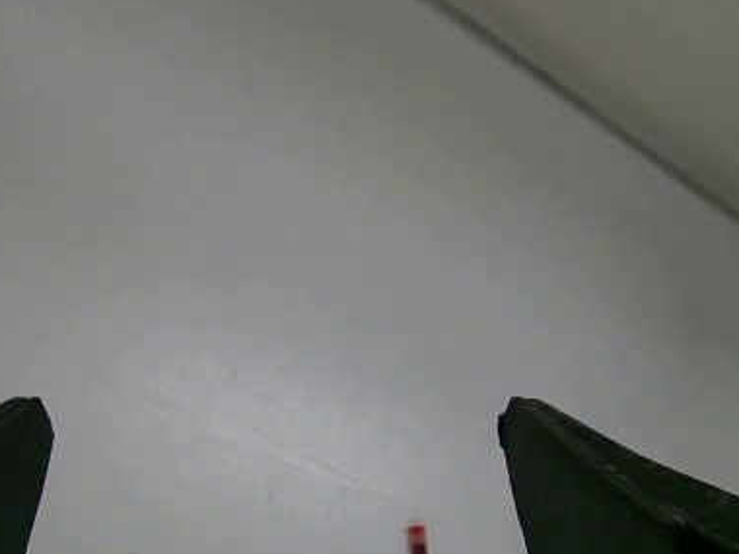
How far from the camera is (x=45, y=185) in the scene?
44.8 cm

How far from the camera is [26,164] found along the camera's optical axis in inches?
17.54

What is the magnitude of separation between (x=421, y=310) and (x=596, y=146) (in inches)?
10.37

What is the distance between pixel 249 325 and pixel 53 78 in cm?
19.8

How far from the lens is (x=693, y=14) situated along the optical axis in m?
0.642

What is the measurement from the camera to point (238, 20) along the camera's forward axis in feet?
1.814

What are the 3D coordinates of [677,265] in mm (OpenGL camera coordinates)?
(280, 9, -720)

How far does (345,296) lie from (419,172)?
0.127 m

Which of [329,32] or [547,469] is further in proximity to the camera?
[329,32]

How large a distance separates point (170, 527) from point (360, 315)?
194 mm

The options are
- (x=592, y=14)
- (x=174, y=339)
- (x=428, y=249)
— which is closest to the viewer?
(x=174, y=339)

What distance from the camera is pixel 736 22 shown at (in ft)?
2.088

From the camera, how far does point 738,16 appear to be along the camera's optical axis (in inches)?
24.90

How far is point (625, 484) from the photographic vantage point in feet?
0.328

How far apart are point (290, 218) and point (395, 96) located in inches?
5.84

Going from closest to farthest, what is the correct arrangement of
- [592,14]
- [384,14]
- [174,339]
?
[174,339] → [384,14] → [592,14]

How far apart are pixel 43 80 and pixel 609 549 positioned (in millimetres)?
461

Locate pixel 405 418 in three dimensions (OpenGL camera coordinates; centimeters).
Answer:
(2.4, -9.9, -52.9)

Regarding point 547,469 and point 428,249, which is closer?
point 547,469

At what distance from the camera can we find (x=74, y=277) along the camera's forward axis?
0.441m

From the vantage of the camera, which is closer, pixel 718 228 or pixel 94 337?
pixel 94 337

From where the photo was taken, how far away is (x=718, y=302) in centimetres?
73.7

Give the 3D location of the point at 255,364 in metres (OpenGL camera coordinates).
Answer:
(-0.074, -0.057, -0.484)
